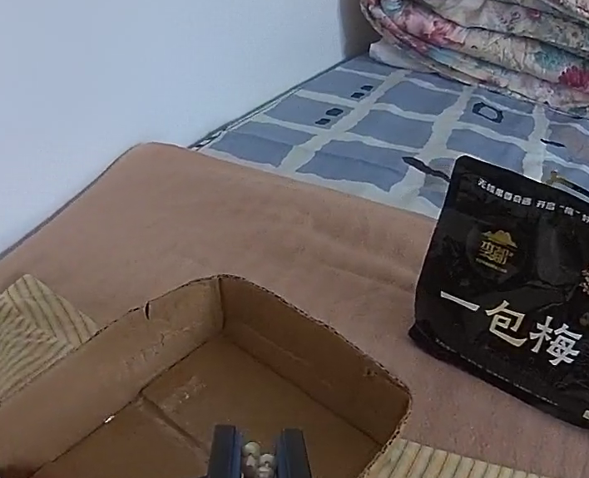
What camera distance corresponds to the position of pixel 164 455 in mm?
294

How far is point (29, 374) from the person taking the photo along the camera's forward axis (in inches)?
13.26

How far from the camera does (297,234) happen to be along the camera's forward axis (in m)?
0.507

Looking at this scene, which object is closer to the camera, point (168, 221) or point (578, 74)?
point (168, 221)

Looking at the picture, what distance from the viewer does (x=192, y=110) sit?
711mm

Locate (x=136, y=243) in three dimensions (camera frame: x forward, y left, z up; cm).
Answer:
(48.2, 15.3, -0.3)

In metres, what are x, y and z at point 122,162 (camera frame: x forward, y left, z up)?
(0.590, 0.204, 0.096)

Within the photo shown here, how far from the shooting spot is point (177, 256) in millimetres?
471

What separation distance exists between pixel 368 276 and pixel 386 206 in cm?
11.4

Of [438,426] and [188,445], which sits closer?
[188,445]

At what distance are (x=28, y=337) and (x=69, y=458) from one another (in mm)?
127

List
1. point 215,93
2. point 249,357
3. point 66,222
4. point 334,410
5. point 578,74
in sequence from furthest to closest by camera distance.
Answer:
1. point 578,74
2. point 215,93
3. point 66,222
4. point 249,357
5. point 334,410

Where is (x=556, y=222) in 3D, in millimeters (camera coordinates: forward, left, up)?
(315, -177, 16)

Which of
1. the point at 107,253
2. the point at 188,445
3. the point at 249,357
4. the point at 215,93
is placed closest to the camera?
the point at 188,445

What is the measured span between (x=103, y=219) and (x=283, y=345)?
27.4cm

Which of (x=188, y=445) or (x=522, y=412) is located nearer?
(x=188, y=445)

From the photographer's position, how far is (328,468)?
293mm

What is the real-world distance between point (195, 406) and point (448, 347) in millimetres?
193

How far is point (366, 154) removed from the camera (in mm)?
689

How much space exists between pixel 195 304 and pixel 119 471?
0.412ft

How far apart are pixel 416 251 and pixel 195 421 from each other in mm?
271

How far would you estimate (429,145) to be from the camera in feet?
2.352

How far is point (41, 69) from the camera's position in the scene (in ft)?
1.504
